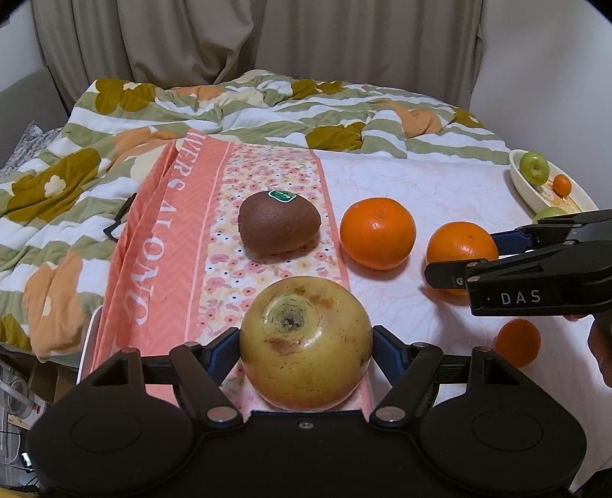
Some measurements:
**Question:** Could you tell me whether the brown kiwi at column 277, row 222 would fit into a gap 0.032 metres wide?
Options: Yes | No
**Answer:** No

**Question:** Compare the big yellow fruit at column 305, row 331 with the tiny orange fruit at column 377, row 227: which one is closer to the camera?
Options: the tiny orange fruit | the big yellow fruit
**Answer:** the big yellow fruit

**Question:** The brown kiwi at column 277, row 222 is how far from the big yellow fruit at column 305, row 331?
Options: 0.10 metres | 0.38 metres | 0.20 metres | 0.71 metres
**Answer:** 0.10 metres

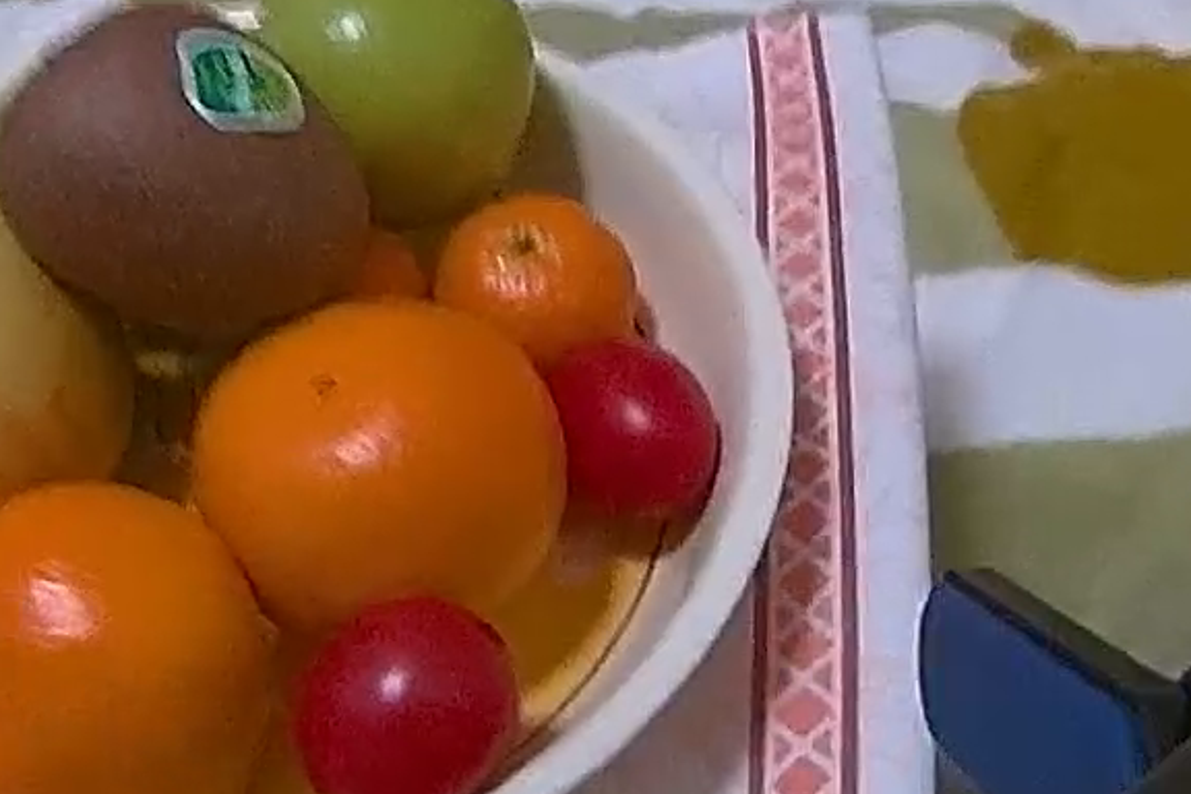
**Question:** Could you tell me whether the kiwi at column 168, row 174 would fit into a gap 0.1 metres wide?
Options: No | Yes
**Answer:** Yes

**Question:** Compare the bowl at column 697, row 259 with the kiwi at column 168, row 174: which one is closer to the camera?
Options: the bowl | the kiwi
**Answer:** the kiwi

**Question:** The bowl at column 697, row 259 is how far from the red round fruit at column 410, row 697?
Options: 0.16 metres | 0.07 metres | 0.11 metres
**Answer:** 0.11 metres

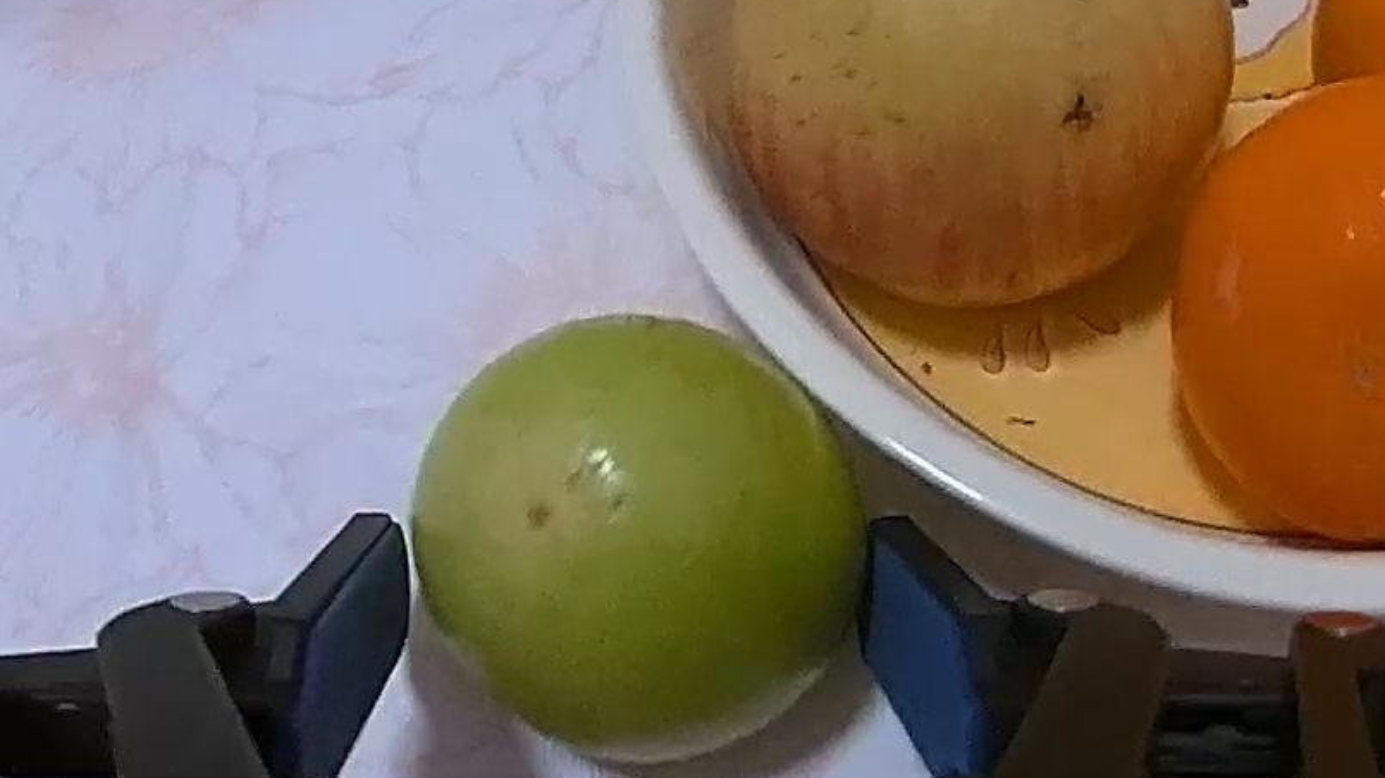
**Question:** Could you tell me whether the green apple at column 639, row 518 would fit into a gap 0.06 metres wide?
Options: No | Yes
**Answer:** Yes

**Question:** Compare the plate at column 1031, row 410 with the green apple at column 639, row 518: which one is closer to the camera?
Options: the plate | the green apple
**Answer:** the green apple

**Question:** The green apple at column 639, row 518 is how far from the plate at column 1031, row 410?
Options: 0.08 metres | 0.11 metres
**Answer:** 0.08 metres

